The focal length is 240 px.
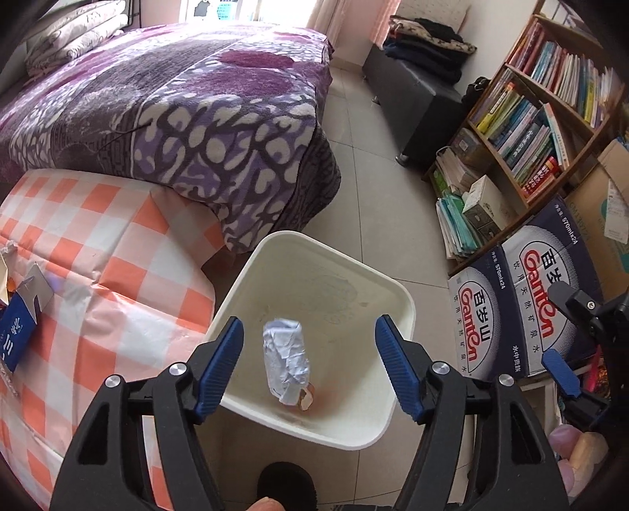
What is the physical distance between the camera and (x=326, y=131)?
94.4 centimetres

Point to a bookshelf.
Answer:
(543, 118)

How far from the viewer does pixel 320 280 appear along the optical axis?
0.358 metres

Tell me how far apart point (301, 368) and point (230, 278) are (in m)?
0.340

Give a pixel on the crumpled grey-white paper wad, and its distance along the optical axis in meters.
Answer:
[287, 362], 0.227 meters

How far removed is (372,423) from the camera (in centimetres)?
23.0

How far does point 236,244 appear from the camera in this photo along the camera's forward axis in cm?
35.6

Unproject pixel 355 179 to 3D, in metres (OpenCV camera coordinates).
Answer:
(0.163, -0.286, 0.819)

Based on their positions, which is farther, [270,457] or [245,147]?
[270,457]

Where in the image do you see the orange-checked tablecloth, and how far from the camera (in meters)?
[118, 252], 0.232 meters

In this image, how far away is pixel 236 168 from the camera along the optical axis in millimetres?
299

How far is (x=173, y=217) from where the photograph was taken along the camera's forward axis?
1.111 ft

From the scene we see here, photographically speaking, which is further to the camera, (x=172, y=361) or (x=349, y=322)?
(x=349, y=322)

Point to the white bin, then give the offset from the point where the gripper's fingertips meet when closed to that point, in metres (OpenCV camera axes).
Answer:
(397, 303), offset (0.123, 0.025, 0.189)

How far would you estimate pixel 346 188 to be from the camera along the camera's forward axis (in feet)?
2.566

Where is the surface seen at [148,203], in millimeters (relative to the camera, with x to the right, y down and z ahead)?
(-229, -81, 282)

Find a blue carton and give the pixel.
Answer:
(18, 330)

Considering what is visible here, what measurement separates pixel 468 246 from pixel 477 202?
135 millimetres

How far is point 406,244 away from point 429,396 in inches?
28.53

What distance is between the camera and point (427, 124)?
2.412 feet

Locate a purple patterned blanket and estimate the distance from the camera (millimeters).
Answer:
[189, 102], 265 millimeters

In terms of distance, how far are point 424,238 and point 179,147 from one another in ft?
2.508

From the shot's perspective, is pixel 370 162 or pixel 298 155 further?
pixel 370 162
